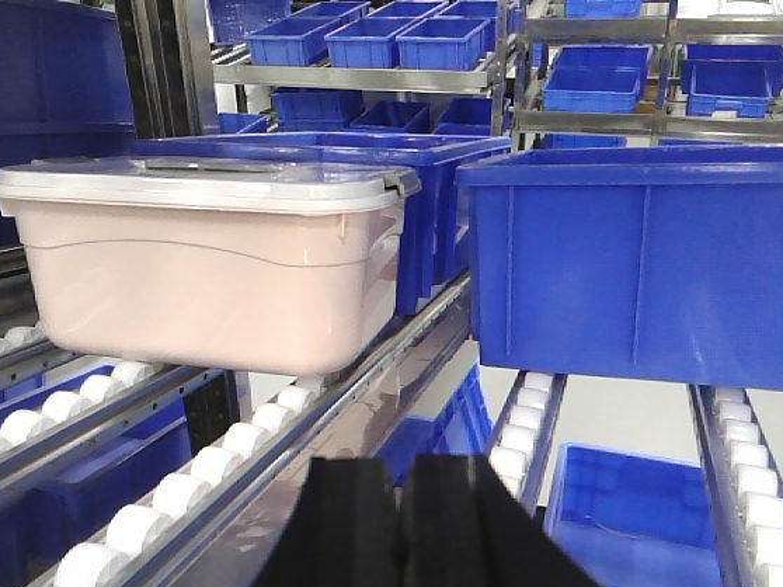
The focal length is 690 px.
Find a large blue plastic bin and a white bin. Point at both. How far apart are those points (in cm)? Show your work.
Large blue plastic bin: pixel (643, 263), depth: about 52.7 cm
White bin: pixel (213, 263), depth: about 50.1 cm
Gap across the image: about 31.8 cm
Depth gap = 52.7 - 50.1 = 2.6 cm
Straight-line distance = sqrt(gap across the image^2 + depth gap^2) = sqrt(31.8^2 + 2.6^2) = 31.9 cm
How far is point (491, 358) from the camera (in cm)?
59.5
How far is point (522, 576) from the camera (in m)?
0.083
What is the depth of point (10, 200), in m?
0.510
